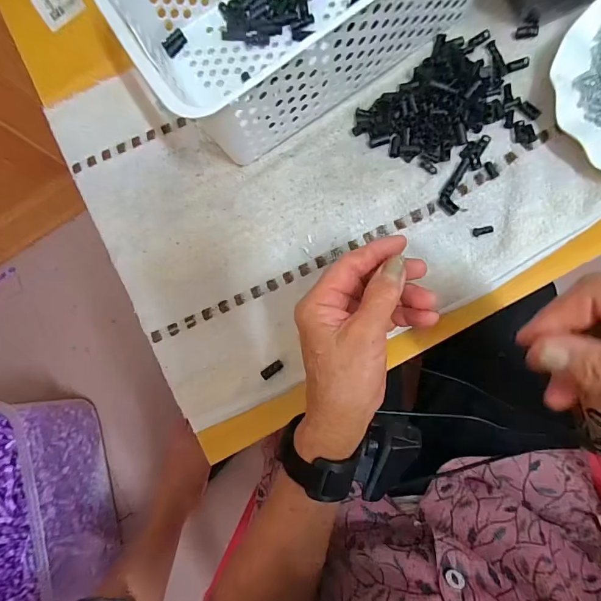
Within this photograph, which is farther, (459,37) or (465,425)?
(465,425)

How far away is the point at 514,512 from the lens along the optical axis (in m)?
0.347

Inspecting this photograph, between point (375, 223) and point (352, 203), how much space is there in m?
0.029

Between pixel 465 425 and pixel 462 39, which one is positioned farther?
pixel 465 425

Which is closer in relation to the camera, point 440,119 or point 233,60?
point 440,119

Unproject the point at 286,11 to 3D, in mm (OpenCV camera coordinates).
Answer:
(-14, -290, 383)

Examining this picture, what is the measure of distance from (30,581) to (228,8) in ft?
3.146

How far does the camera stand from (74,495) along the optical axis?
0.731 metres

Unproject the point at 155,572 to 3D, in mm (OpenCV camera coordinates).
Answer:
(-235, 439, 617)

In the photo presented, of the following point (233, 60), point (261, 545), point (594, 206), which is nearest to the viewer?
point (261, 545)

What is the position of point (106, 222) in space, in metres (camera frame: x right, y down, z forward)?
(-0.194, -0.079, 0.384)

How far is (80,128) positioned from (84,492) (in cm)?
68.4

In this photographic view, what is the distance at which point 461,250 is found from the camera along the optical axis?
0.345 meters

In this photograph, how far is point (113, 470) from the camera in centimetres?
86.1

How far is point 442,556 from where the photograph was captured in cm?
28.1

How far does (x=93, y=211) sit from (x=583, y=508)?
1.841 feet

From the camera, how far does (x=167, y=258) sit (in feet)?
1.234

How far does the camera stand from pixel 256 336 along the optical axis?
0.362 m

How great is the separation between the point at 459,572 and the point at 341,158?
352mm

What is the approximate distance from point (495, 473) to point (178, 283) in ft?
1.199

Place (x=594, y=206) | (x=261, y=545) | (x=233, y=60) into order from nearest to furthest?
1. (x=261, y=545)
2. (x=594, y=206)
3. (x=233, y=60)

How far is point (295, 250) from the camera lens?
36.5 centimetres

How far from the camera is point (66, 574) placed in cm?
70.9
